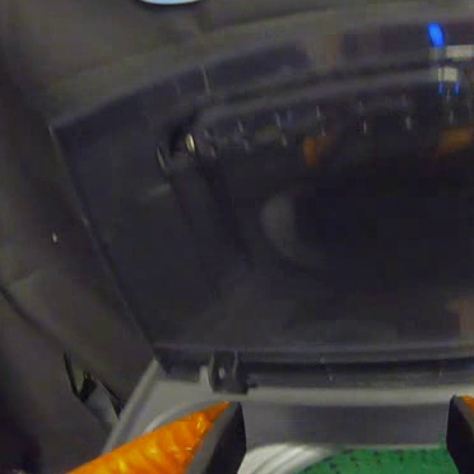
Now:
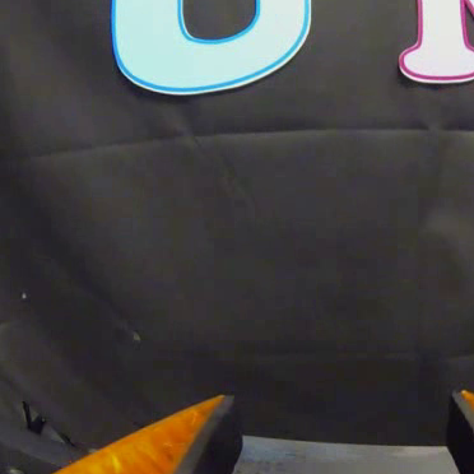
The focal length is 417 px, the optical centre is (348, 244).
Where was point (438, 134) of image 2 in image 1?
[441, 1]
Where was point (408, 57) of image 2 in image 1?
out of view
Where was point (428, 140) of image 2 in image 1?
out of view
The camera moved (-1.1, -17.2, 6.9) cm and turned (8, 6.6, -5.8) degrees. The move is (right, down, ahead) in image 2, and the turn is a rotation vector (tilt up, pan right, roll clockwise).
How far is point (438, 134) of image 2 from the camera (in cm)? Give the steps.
In image 1: (441, 1)
Lens distortion: too large to triangulate
Depth ≈ 47.9 cm
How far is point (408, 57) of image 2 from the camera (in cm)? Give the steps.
In image 1: out of view, so can't triangulate
Depth ≈ 44.4 cm
